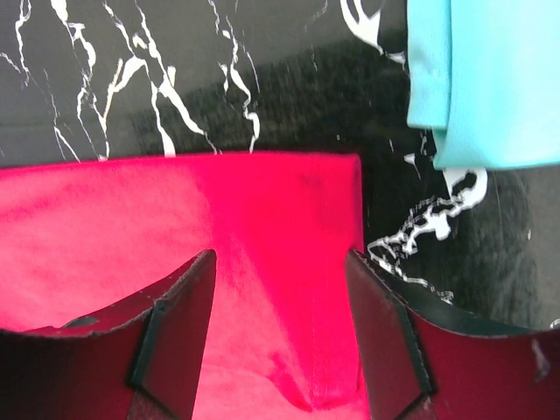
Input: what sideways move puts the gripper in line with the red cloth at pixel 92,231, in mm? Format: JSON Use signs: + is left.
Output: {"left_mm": 106}
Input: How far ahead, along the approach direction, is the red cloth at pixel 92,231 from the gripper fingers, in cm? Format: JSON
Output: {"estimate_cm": 3.5}
